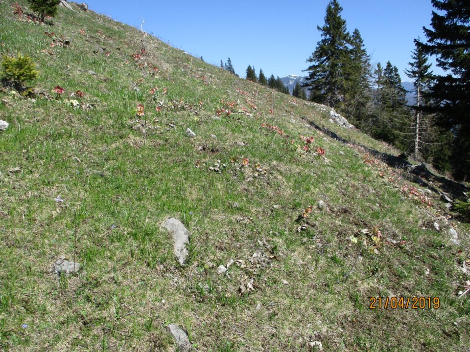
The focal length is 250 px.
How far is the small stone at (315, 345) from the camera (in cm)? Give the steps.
Edges: (308, 343), (322, 347)
Actual span ≈ 22.6 cm
Apparent span = √((322 - 308)² + (347 - 343)²) = 15 px
Distance from the camera = focal length · actual span / apparent span = 250 · 22.6 / 15 = 376.7 cm
